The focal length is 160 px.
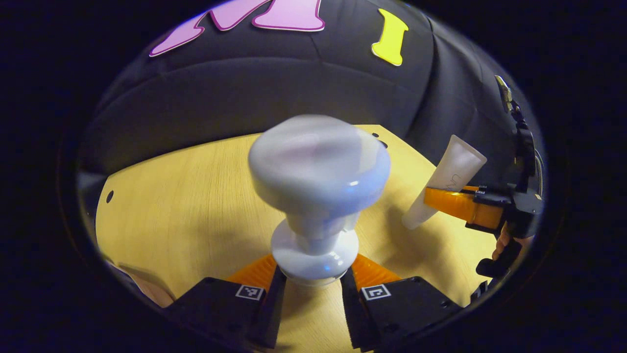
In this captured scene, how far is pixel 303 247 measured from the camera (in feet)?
0.241

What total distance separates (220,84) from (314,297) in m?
0.425

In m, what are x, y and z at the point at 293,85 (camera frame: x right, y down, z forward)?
(-0.043, -0.238, 0.286)

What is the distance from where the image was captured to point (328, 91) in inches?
12.80

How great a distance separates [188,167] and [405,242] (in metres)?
0.452

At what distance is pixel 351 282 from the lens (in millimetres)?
75

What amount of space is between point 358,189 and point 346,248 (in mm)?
65

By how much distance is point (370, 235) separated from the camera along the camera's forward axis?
0.214m

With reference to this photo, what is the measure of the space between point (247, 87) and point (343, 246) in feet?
1.117

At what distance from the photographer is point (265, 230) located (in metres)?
0.207

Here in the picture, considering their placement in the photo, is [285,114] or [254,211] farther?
[285,114]

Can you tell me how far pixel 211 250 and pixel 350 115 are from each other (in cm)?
48.2

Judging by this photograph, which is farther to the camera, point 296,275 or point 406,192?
point 406,192

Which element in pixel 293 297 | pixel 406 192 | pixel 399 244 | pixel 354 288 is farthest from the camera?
pixel 406 192

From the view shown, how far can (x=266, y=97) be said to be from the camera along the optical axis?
0.934 ft

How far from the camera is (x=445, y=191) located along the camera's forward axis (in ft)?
0.495

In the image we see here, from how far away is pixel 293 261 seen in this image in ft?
0.255

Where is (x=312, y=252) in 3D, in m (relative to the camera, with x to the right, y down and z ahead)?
(0.000, 0.043, 0.074)

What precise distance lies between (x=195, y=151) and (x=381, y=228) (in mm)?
437

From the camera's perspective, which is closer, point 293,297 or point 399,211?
point 293,297

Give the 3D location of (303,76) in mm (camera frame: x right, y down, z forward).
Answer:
(-21, -260, 276)

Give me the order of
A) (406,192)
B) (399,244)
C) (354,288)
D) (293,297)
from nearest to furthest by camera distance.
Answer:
1. (354,288)
2. (293,297)
3. (399,244)
4. (406,192)

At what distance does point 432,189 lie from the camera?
0.567ft
